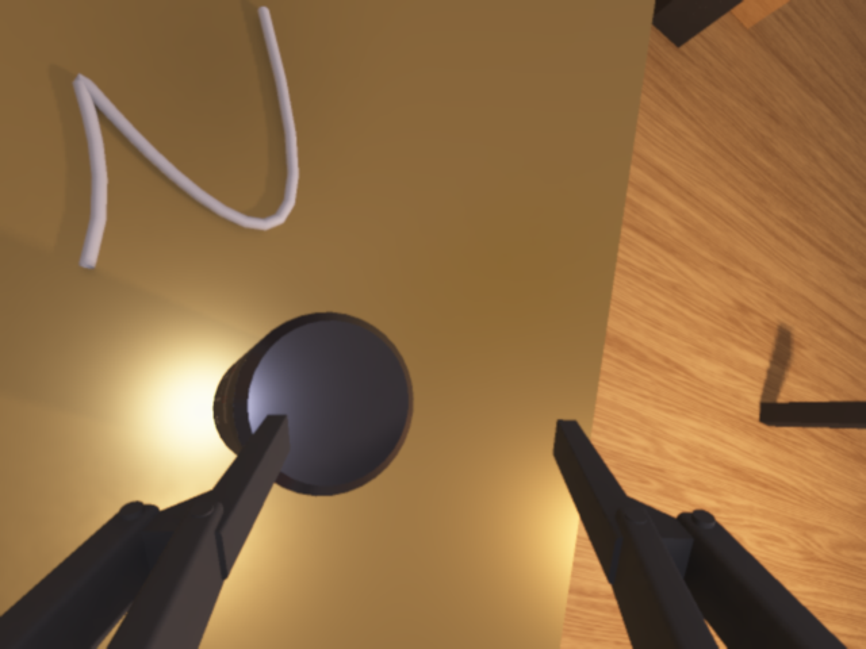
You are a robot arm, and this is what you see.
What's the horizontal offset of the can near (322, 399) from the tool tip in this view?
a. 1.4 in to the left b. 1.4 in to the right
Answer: a
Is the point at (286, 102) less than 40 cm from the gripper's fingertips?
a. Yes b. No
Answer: a
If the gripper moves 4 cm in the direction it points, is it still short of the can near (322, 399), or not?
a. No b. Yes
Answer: a
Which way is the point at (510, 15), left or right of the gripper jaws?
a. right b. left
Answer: a
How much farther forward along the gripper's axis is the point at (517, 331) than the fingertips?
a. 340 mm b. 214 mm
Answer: b
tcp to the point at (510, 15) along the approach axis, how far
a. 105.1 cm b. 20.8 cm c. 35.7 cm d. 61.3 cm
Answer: c
